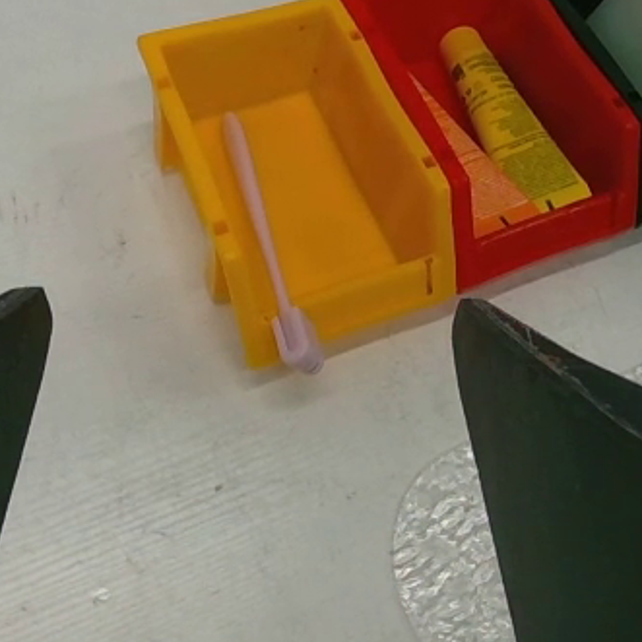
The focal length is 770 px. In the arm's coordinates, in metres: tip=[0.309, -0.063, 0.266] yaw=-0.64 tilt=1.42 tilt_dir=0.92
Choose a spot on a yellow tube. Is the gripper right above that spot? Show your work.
Yellow tube: pixel (516, 138)
Where the gripper would land: (212, 524)
Error right in the picture ≈ 0.164 m
Error up in the picture ≈ 0.210 m
Picture right, in the arm's axes = (cos(yaw), sin(yaw)) = (cos(-0.64), sin(-0.64)) = (0.802, -0.597)
Picture up, in the arm's axes = (-sin(yaw), cos(yaw)) = (0.597, 0.802)
Move = error right * picture right + error up * picture up = 0.164 * (0.802, -0.597) + 0.210 * (0.597, 0.802) = (0.257, 0.071) m
Goal = tip + move = (0.309, -0.063) + (0.257, 0.071) = (0.566, 0.008) m
Distance to move = sqrt(0.257^2 + 0.071^2) = 0.267 m
Lined up (within 0.02 m)? 0.267 >= 0.02, so no
